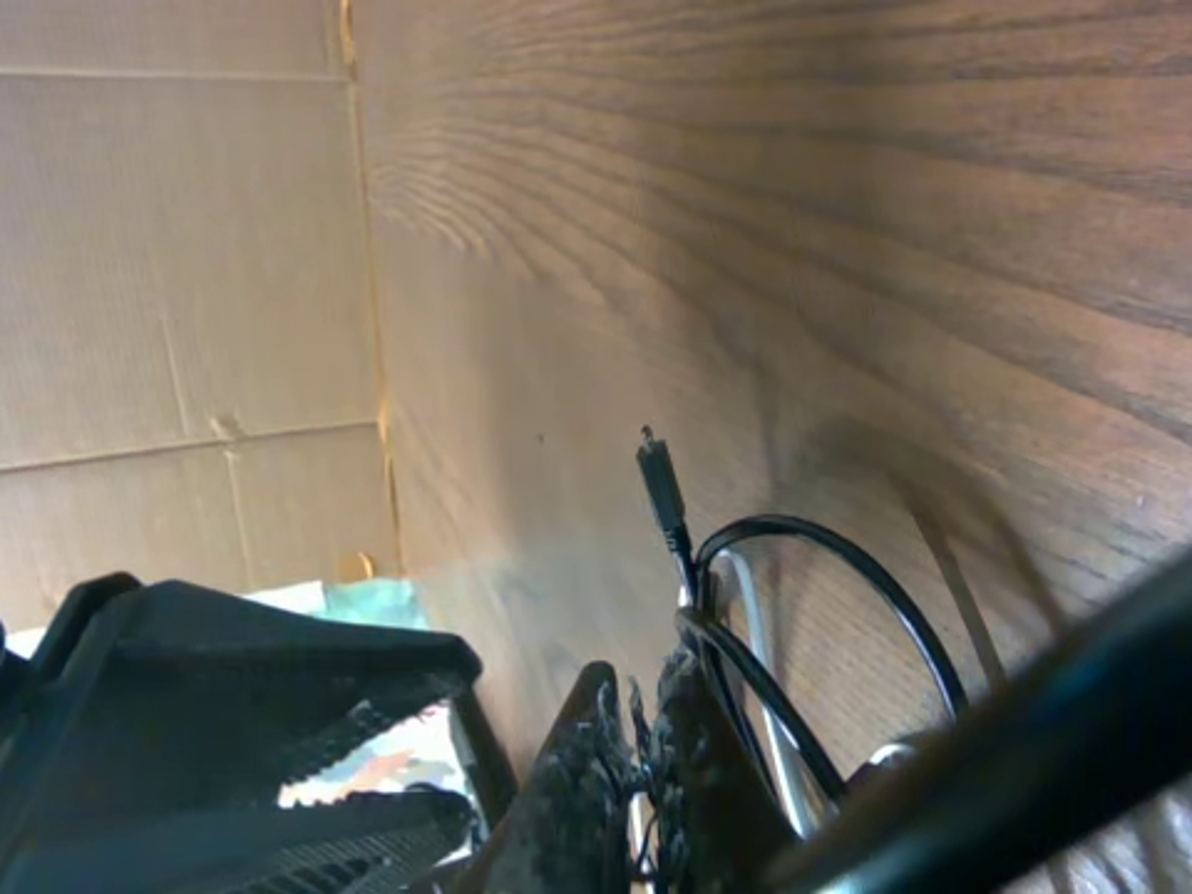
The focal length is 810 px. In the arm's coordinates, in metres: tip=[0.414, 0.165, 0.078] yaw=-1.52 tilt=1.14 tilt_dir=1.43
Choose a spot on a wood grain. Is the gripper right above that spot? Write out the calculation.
Wood grain: at (974, 257)
Spot straight below the gripper: (1113, 600)
Offset right in the picture ≈ -0.034 m
Offset up in the picture ≈ 0.054 m
Picture right, in the arm's axes = (cos(yaw), sin(yaw)) = (cos(-1.52), sin(-1.52)) = (0.051, -0.999)
Picture up, in the arm's axes = (-sin(yaw), cos(yaw)) = (0.999, 0.051)
Move = offset right × picture right + offset up × picture up = -0.034 × (0.051, -0.999) + 0.054 × (0.999, 0.051) = (0.052, 0.037) m
Goal = tip + move = (0.414, 0.165) + (0.052, 0.037) = (0.466, 0.202) m
Distance to move = √(0.052² + 0.037²) = 0.064 m
Lined up (within 0.02 m)? 0.064 ≥ 0.02, so no
